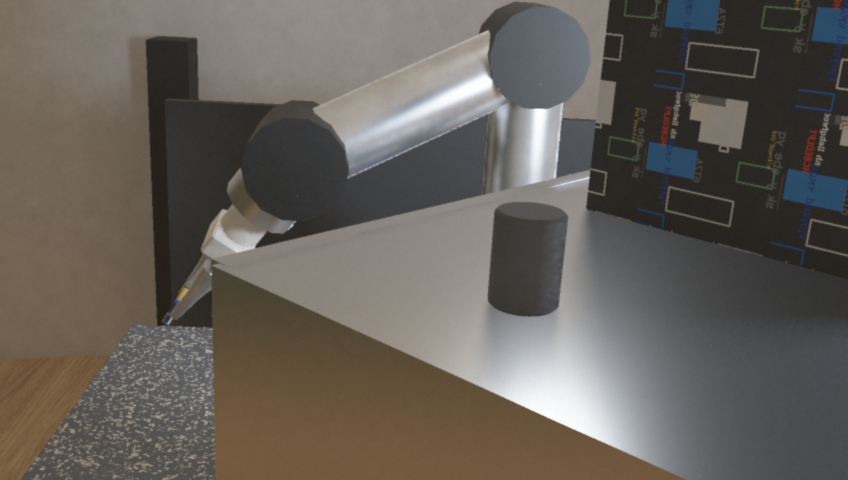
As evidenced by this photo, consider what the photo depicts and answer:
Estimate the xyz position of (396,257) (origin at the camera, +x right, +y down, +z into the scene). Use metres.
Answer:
(-0.011, 0.007, 0.361)

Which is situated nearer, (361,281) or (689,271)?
(361,281)

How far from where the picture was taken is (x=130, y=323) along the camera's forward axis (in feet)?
10.551

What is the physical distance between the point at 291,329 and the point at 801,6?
0.242 metres

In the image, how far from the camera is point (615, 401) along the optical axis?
0.820 ft

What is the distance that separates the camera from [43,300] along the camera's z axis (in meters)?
3.122

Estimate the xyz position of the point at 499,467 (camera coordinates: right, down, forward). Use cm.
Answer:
(2.2, 6.6, 25.5)

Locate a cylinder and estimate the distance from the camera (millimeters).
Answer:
[527,258], 300 millimeters

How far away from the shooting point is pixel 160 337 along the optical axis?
1179mm

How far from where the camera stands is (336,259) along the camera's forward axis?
0.355 m

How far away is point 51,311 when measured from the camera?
10.302ft

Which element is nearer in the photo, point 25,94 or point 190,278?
point 190,278

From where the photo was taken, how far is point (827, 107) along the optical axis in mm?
358

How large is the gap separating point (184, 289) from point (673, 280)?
0.723m

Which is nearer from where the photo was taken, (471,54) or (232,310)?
(232,310)

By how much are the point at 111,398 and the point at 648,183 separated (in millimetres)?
782

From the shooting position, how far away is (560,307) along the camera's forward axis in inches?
12.49

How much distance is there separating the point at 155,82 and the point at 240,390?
2.600m
